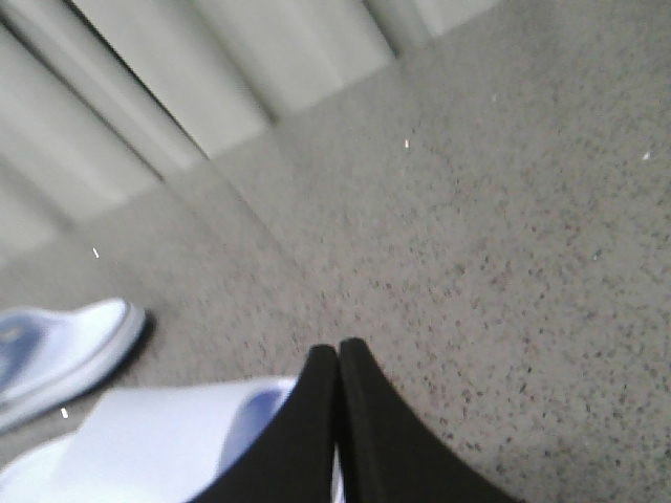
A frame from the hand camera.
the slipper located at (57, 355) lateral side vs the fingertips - Left.
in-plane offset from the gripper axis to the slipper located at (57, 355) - Left by 20.0 cm / down by 13.6 cm.
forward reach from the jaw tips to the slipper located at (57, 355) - 22.2 cm.
